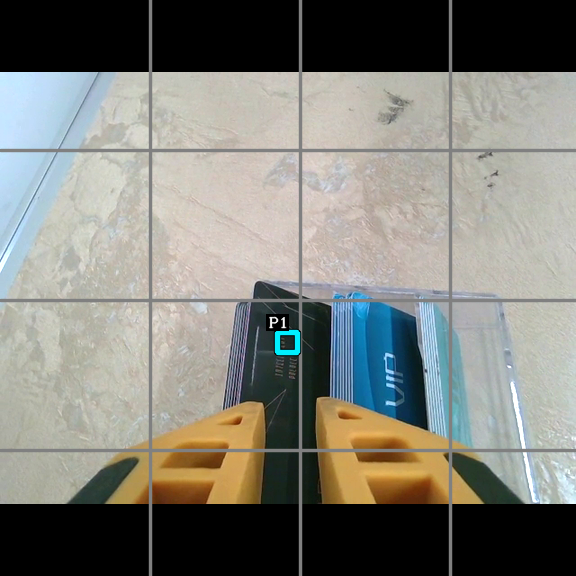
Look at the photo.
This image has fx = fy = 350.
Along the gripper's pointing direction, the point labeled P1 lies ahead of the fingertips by 4 cm.
